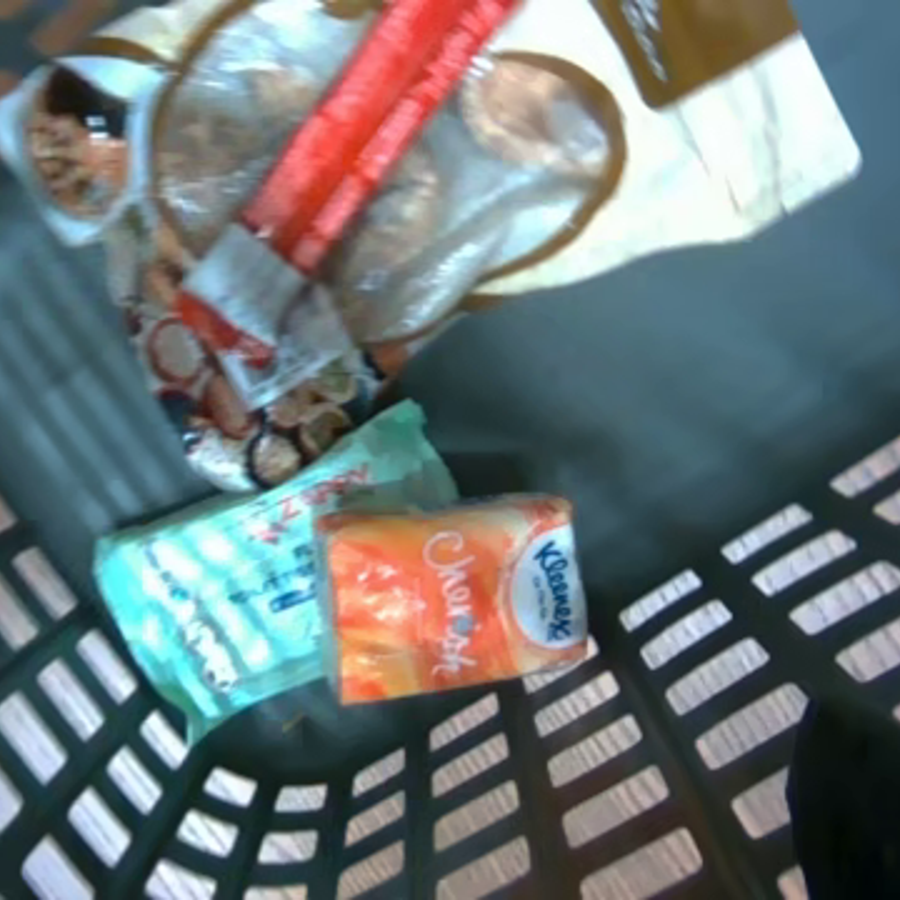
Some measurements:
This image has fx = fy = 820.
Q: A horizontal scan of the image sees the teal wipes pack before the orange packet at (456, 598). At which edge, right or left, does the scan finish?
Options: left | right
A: right
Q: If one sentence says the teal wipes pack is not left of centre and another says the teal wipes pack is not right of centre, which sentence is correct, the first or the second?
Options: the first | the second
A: the second
